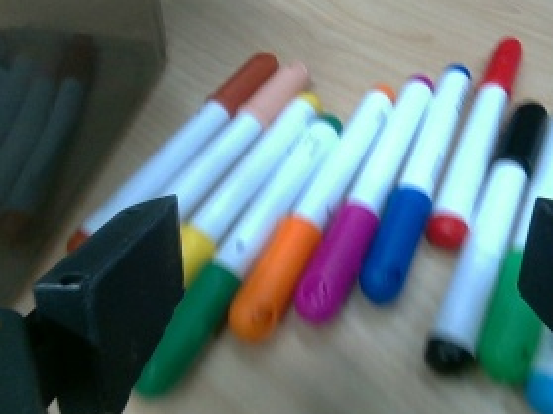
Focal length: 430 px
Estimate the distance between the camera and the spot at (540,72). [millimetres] 224 mm
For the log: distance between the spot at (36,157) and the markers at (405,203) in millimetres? 138 mm
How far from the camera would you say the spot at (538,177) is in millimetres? 168 mm
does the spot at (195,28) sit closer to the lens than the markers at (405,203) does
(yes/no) no
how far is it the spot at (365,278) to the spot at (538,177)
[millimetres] 87 mm
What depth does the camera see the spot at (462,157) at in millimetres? 176 mm
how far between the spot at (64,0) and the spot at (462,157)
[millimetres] 164 mm
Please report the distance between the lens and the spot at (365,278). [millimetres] 149 mm
